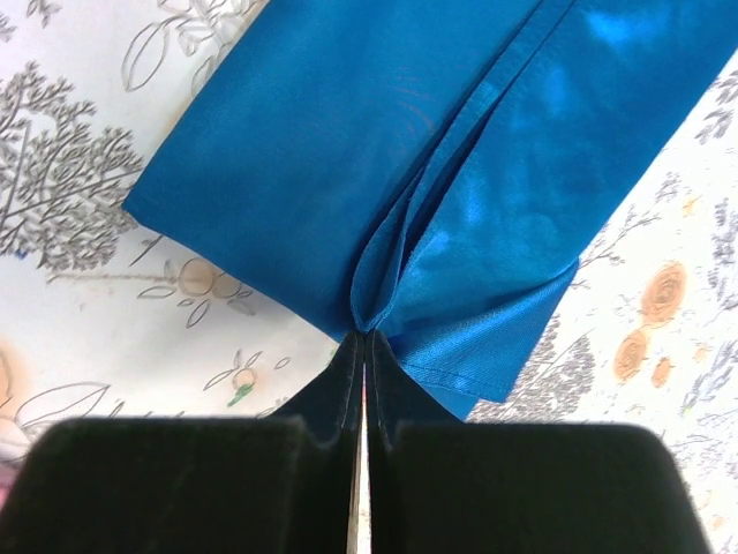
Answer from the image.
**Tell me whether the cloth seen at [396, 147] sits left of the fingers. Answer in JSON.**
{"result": false}

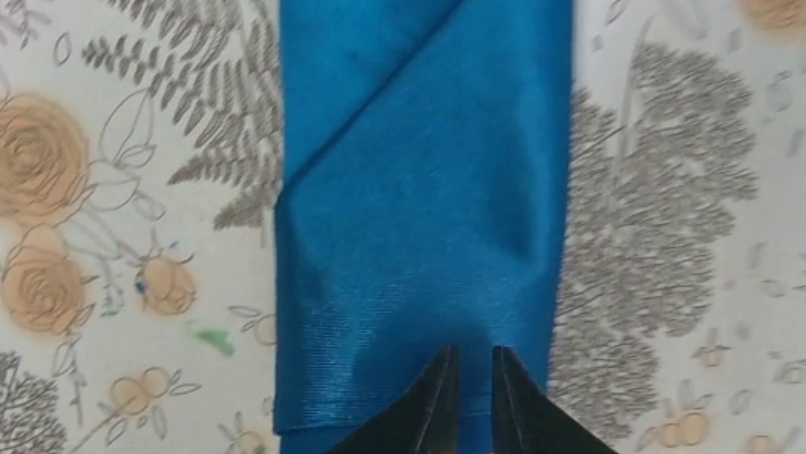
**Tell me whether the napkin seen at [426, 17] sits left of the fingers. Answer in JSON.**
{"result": true}

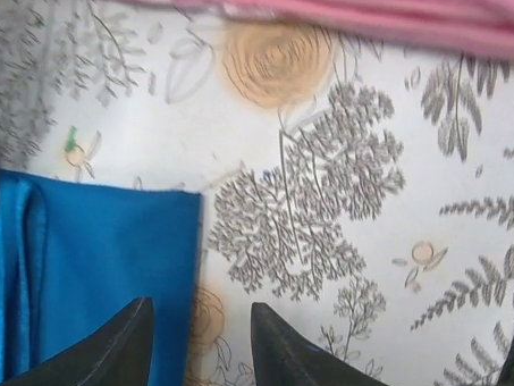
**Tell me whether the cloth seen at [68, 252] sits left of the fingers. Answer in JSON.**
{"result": true}

